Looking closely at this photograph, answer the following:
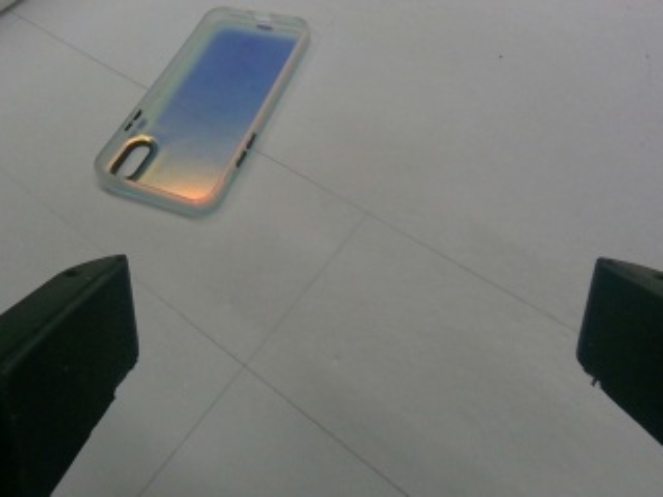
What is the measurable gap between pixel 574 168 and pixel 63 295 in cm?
23.2

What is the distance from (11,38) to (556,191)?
0.37 m

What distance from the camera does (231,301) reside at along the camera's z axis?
206 mm

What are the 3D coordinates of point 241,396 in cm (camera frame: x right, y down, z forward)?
(-3.8, 6.2, 18.7)

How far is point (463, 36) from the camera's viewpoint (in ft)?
0.91

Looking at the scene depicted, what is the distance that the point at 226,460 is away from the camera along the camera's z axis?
17.6cm

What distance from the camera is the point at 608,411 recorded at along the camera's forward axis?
0.18m

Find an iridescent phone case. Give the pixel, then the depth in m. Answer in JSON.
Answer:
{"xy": [202, 108], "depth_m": 0.263}

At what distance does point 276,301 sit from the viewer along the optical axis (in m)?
0.20

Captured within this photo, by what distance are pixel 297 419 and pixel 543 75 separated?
228 mm

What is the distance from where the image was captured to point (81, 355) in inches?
2.79

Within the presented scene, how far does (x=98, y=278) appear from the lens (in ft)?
0.26

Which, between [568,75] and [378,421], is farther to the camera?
[568,75]

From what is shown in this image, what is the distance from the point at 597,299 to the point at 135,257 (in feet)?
0.65

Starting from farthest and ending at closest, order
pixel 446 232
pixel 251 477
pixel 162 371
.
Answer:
pixel 446 232, pixel 162 371, pixel 251 477

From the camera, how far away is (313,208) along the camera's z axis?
0.23m

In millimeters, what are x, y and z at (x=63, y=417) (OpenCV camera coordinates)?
(-41, 26, 66)

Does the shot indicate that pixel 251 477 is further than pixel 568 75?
No
